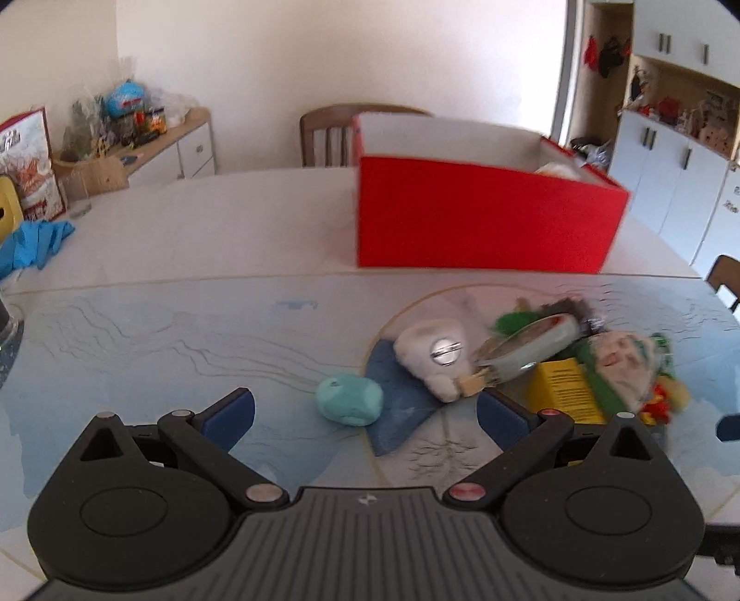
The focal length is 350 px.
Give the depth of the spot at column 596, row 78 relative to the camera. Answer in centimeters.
I'd say 201.4 centimeters.

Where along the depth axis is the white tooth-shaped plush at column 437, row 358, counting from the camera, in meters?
Roughly 0.215 meters.

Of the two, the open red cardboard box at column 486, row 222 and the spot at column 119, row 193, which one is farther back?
It would be the spot at column 119, row 193.

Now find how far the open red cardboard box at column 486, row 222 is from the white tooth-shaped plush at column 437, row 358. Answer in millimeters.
About 148 millimeters, straight-line.

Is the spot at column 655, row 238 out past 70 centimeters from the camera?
nope

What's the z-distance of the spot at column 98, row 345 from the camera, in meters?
Maybe 0.237 meters.

